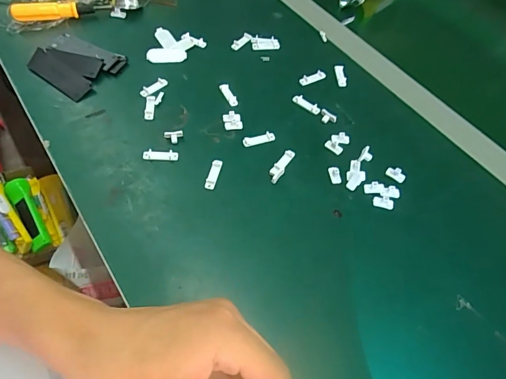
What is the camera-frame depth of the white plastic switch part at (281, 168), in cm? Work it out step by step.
Edges: (293, 151), (271, 182)
Actual size across the view ≈ 4.1 cm
Apparent size = √((293 - 271)² + (182 - 151)²) = 38 px
Focal length ≈ 380 px
Depth = focal length · actual size / apparent size = 380 · 4.1 / 38 = 41.0 cm
